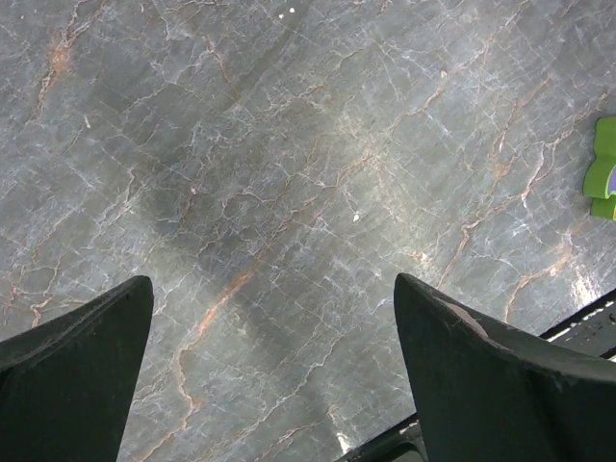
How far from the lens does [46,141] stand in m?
0.23

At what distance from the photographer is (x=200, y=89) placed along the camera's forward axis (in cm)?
24.2

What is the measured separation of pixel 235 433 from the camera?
0.30 meters

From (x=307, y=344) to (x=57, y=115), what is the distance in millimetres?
214

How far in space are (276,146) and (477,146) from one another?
0.14 meters

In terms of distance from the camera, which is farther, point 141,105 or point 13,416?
point 141,105

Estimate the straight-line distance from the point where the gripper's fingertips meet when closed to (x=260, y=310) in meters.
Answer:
0.14

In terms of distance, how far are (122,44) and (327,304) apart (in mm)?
205

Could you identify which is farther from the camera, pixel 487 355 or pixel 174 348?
pixel 174 348

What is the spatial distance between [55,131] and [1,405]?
0.683 feet

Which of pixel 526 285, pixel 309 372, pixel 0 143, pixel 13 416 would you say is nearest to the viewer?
pixel 13 416

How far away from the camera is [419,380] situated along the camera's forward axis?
4.90 inches

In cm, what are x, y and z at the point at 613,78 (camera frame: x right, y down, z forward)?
(20.8, -10.4, 29.9)

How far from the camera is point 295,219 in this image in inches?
10.68

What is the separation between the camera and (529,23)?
0.28 m

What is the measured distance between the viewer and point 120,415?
11.4cm

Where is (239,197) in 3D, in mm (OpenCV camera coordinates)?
(-44, -21, 260)

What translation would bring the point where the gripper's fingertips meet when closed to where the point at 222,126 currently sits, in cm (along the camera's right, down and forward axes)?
(-3.9, -8.2, 10.0)

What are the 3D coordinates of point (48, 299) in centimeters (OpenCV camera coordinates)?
(-16.3, 4.3, 24.8)

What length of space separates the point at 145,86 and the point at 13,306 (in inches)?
6.24

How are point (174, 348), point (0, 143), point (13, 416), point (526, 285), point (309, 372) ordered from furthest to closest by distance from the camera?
1. point (526, 285)
2. point (309, 372)
3. point (174, 348)
4. point (0, 143)
5. point (13, 416)

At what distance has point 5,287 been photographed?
0.24 metres

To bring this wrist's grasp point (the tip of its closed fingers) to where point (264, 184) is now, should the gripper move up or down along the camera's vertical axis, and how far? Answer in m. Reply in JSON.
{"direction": "up", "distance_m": 0.048}

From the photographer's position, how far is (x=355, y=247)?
0.28m

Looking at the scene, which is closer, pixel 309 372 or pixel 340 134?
pixel 340 134

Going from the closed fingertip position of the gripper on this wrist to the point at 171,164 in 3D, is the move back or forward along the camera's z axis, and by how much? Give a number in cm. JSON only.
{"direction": "forward", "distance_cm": 9.8}

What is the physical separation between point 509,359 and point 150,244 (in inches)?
8.77
